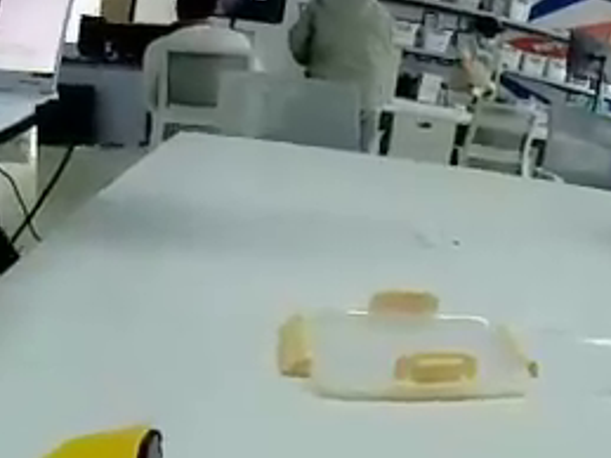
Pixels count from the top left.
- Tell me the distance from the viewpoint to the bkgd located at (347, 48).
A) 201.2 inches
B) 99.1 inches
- B)
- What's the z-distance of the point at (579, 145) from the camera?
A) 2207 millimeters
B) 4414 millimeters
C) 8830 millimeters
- A)
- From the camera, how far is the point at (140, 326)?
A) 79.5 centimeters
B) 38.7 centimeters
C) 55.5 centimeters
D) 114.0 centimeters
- B)
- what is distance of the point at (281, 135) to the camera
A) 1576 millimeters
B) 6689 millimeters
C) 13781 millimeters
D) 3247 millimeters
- A)
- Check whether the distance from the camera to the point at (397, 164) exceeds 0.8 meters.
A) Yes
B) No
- A)
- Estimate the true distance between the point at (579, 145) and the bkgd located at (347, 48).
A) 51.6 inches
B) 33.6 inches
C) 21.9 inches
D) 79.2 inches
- A)
